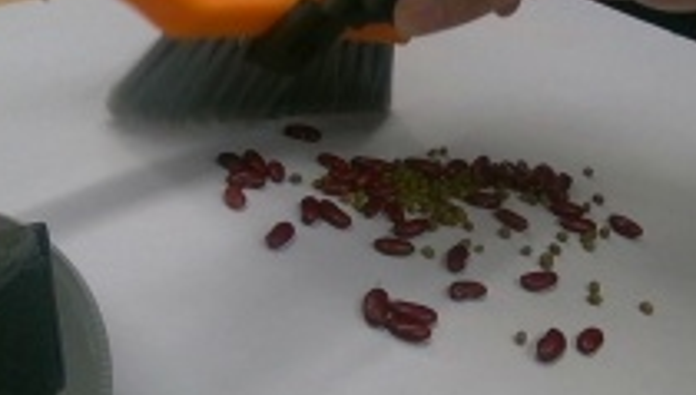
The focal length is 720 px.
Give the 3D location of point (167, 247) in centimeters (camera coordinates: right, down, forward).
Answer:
(-6.7, 1.9, 26.6)

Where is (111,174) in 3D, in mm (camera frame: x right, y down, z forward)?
(-98, -9, 297)

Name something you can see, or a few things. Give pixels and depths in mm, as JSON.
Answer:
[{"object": "beans", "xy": [432, 220], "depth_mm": 309}]

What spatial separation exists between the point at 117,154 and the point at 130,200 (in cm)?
3.5

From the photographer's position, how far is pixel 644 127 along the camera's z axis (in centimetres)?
42.7

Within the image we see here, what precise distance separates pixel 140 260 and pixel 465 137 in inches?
7.38

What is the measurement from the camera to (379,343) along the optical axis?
0.802 feet

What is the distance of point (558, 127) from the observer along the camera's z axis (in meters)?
0.41

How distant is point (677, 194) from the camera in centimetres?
36.8

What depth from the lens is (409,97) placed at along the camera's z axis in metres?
0.40

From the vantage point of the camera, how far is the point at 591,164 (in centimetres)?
37.8

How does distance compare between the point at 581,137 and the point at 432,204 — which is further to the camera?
the point at 581,137

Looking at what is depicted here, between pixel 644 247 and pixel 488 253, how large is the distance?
79 millimetres

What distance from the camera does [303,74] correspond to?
346 mm

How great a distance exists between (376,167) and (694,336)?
5.88 inches

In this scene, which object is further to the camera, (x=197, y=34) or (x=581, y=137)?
(x=581, y=137)

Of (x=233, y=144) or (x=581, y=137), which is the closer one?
(x=233, y=144)

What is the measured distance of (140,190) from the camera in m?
0.29
